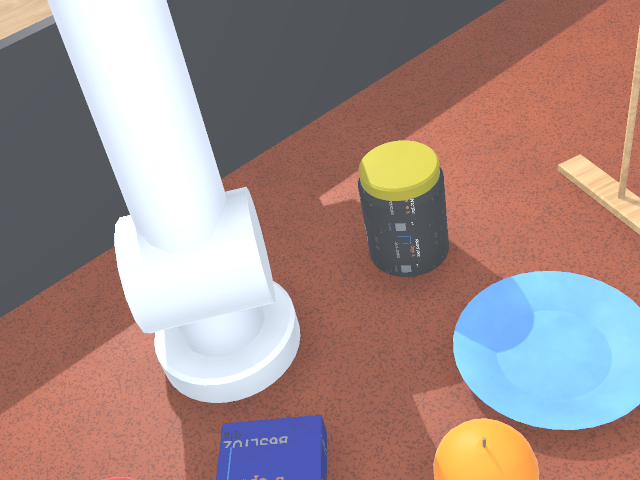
the plate @ (552, 350) depth ... 658 millimetres
estimated depth of the jar @ (404, 208) ... 684 millimetres
distance from camera to pixel (425, 155) ... 702 millimetres
farther object (pixel (266, 368) | pixel (596, 1)) ... pixel (596, 1)
pixel (585, 13) depth from viewpoint ... 1055 millimetres
